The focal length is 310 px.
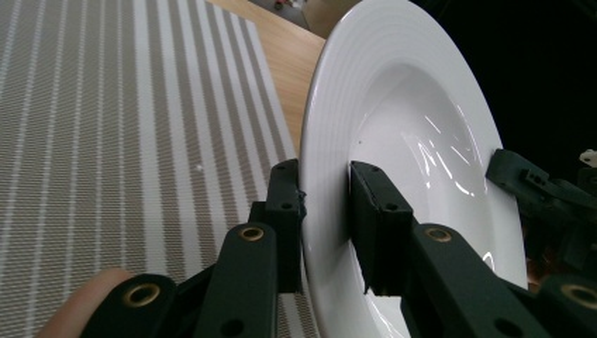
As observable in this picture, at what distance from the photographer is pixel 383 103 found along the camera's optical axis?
0.552 feet

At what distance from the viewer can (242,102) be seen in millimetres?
309

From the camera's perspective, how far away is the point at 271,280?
0.188 ft

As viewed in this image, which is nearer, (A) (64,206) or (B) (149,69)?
(A) (64,206)

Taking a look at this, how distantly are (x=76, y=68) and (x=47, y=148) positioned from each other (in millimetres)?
71

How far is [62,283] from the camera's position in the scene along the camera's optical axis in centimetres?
15.1

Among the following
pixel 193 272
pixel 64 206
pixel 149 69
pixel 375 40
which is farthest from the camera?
pixel 149 69

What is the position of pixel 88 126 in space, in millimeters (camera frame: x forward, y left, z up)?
(199, 138, 28)

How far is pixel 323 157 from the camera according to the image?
0.306ft

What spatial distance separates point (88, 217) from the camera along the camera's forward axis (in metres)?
0.17

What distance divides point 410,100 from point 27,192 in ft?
0.71

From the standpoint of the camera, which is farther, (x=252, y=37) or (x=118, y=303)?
(x=252, y=37)

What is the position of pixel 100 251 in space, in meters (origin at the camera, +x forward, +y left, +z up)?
(0.168, 0.110, -0.046)

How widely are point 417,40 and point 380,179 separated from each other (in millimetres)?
118

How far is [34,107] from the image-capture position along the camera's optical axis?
0.18 metres

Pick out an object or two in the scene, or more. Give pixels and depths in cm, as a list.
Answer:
- plate [414, 134]: 18.7 cm
- placemat [106, 127]: 20.7 cm

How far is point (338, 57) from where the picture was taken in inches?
4.10
